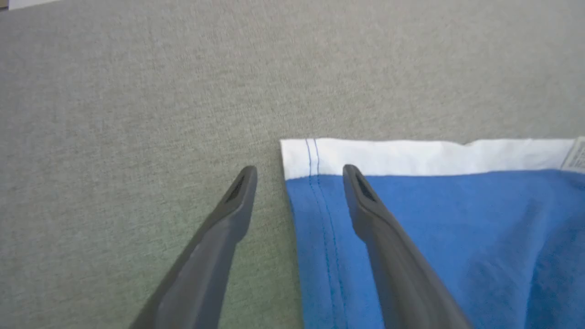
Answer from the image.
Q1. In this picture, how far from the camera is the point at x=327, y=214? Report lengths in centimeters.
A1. 12.5 cm.

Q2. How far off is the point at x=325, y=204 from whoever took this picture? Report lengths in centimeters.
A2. 12.8 cm.

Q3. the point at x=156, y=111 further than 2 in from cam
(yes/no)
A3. Yes.

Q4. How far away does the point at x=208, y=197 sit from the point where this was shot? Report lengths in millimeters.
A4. 126 mm.

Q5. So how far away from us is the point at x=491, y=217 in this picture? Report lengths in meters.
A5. 0.145 m.

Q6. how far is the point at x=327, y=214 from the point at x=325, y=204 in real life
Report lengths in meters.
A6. 0.007 m.

